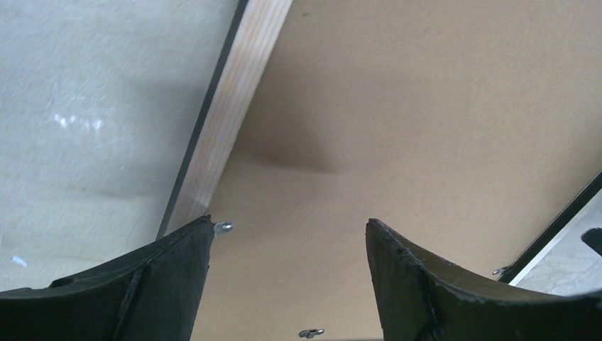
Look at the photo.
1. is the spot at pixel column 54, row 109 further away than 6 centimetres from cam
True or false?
True
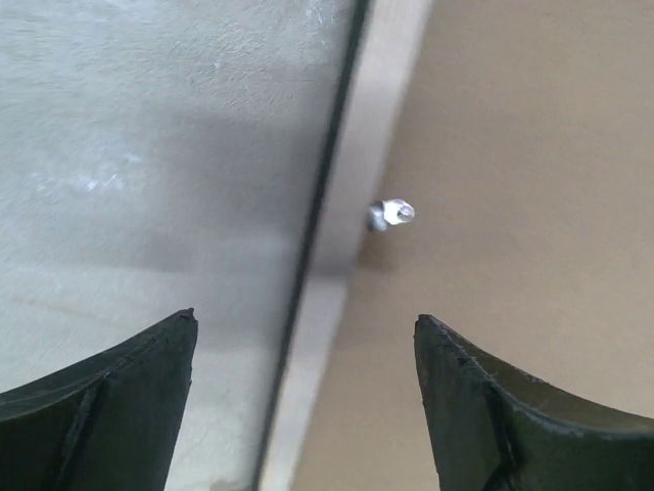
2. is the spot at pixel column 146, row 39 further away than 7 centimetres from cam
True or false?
True
